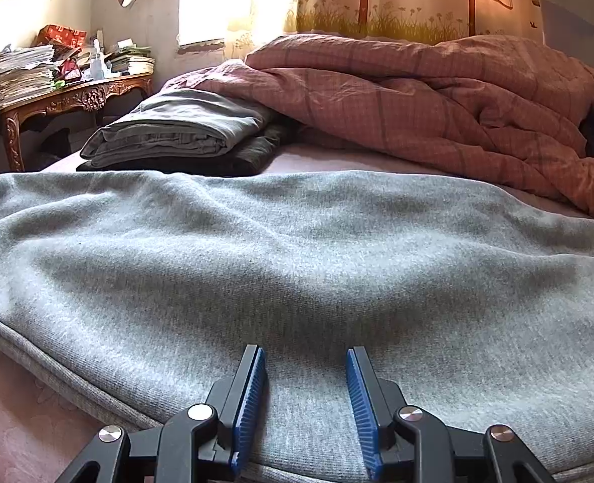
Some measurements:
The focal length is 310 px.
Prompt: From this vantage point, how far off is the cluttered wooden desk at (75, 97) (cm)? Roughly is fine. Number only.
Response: 89

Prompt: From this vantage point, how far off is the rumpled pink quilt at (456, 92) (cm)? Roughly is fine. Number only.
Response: 42

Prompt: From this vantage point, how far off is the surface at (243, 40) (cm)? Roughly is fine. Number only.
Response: 117

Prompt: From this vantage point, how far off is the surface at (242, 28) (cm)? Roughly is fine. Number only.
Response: 114

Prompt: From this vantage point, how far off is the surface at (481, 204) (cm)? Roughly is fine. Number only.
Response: 22

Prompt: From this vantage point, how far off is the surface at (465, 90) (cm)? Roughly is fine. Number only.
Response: 41

